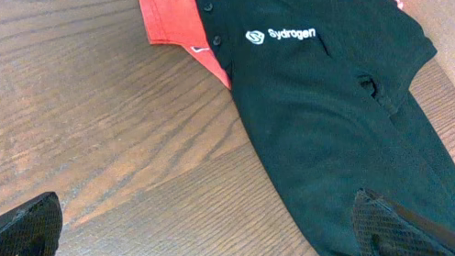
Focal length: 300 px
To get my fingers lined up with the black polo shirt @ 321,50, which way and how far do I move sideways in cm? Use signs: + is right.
13.9
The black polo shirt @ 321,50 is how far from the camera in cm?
35.6
